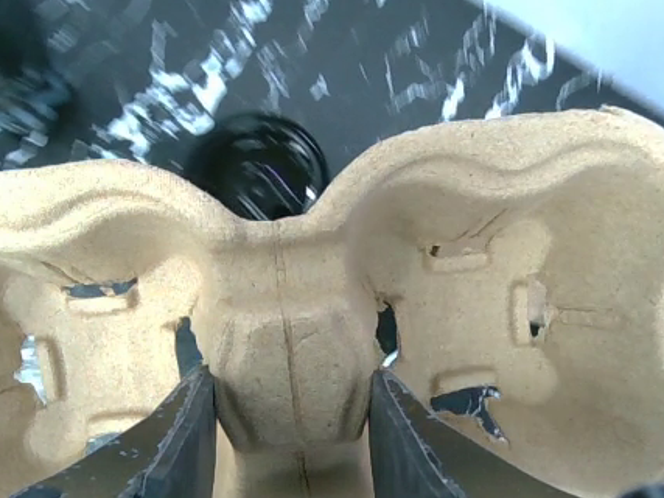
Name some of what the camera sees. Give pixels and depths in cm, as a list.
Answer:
- brown pulp cup carrier [33,280]: 15.8 cm

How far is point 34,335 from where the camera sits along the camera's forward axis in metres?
0.165

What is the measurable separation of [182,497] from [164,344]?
0.278 feet

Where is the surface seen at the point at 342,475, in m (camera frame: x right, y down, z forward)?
(0.003, 0.054, 0.141)

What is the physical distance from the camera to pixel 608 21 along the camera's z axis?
0.460 m

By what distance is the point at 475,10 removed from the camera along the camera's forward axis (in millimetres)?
504

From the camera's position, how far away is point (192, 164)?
0.378 meters

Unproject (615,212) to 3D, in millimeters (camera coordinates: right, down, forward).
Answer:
(71, -9, 157)

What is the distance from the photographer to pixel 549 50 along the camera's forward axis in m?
0.502

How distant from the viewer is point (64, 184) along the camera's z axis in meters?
0.128

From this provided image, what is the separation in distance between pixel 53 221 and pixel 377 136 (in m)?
0.369

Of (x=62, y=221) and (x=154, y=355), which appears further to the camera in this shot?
(x=154, y=355)

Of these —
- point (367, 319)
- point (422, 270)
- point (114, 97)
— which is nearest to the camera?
point (367, 319)

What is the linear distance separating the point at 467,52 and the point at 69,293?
41.2 centimetres

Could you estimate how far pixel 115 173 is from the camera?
12.8 centimetres

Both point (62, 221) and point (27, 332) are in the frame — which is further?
point (27, 332)

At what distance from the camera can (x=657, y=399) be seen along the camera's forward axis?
0.503 ft

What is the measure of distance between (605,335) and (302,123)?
346 mm
